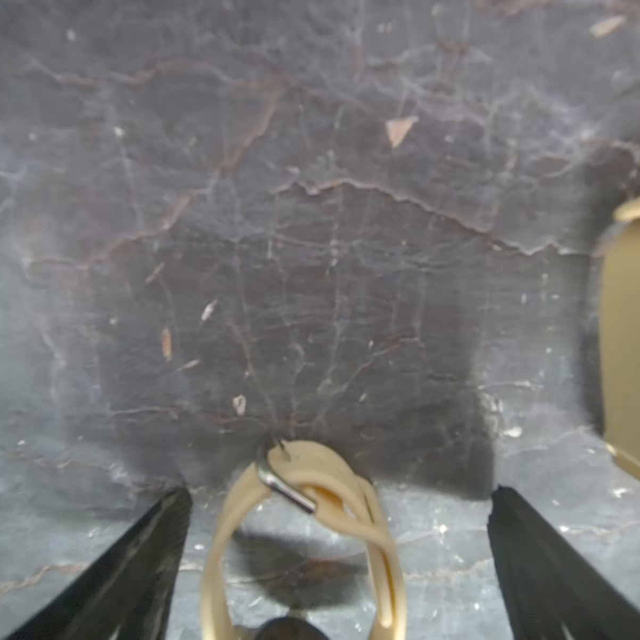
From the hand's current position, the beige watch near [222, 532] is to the left.
